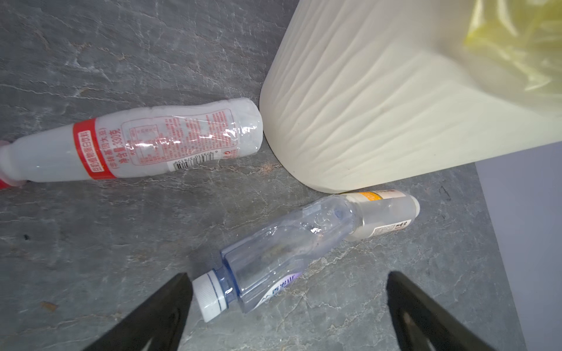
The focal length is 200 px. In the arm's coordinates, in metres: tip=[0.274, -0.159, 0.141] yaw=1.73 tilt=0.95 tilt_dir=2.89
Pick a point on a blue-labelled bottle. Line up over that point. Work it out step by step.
Blue-labelled bottle: pixel (268, 259)
Where the gripper would land: (234, 274)
Error right in the picture ≈ 0.029 m
Error up in the picture ≈ 0.011 m
Picture right, in the arm's axes = (cos(yaw), sin(yaw)) = (cos(1.73), sin(1.73)) = (-0.159, 0.987)
Picture up, in the arm's axes = (-sin(yaw), cos(yaw)) = (-0.987, -0.159)
Move = error right × picture right + error up × picture up = 0.029 × (-0.159, 0.987) + 0.011 × (-0.987, -0.159) = (-0.015, 0.027) m
Target = tip + move = (0.274, -0.159) + (-0.015, 0.027) = (0.259, -0.132) m
Distance to move = √((-0.015)² + 0.027²) = 0.031 m
Lined up already (within 0.02 m)? 0.031 ≥ 0.02, so no
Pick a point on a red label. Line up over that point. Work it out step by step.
Red label: pixel (86, 144)
Where the gripper would land: (234, 274)
Error right in the picture ≈ -0.113 m
Error up in the picture ≈ 0.083 m
Picture right, in the arm's axes = (cos(yaw), sin(yaw)) = (cos(1.73), sin(1.73)) = (-0.159, 0.987)
Picture up, in the arm's axes = (-sin(yaw), cos(yaw)) = (-0.987, -0.159)
Move = error right × picture right + error up × picture up = -0.113 × (-0.159, 0.987) + 0.083 × (-0.987, -0.159) = (-0.064, -0.125) m
Target = tip + move = (0.274, -0.159) + (-0.064, -0.125) = (0.210, -0.284) m
Distance to move = √((-0.064)² + (-0.125)²) = 0.140 m
Lined up already (within 0.02 m)? 0.140 ≥ 0.02, so no
